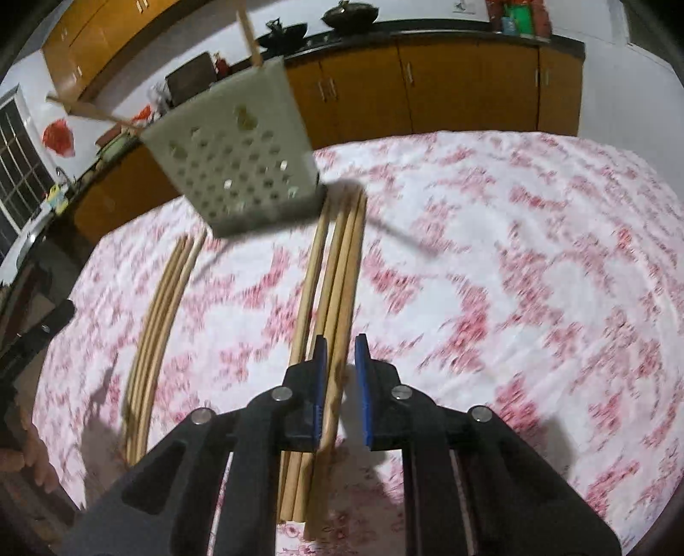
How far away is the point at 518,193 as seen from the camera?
0.201m

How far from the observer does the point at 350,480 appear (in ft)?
0.349

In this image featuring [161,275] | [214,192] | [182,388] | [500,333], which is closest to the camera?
[500,333]

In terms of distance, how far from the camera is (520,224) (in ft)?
0.583

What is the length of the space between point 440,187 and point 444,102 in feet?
4.067

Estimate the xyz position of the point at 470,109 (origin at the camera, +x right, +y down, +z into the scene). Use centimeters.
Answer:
(69.2, -90.0, 105.2)

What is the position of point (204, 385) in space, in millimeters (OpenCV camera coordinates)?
(-97, 76, 159)

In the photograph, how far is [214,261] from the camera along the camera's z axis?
24.1 centimetres

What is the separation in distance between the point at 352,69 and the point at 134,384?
1.369m

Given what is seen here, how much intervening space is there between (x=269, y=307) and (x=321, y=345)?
89mm

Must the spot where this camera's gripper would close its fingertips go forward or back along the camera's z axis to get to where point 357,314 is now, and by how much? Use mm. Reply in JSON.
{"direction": "forward", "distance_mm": 38}

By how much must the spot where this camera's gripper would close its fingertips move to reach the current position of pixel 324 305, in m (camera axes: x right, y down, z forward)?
(-0.012, -0.019, 0.043)

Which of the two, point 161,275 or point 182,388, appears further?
point 161,275

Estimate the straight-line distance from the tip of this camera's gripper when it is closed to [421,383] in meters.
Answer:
0.047

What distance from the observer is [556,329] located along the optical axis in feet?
0.394

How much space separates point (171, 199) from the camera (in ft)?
5.102

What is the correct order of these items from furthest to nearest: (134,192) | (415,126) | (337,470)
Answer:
(134,192) > (415,126) > (337,470)

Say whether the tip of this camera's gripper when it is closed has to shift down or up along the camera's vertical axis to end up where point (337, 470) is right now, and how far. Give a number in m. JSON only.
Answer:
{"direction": "down", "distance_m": 0.064}

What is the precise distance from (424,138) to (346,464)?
34.9 cm

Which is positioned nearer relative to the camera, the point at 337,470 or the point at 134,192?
the point at 337,470

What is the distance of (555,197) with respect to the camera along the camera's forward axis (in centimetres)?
18.6

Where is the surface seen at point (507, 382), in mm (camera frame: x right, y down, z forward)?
(91, 57, 114)

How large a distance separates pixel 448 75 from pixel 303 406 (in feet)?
4.755

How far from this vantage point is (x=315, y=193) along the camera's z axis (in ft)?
0.749

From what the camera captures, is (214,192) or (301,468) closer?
(301,468)

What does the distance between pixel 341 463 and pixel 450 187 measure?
0.240 m

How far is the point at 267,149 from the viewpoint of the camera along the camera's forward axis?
0.184 meters
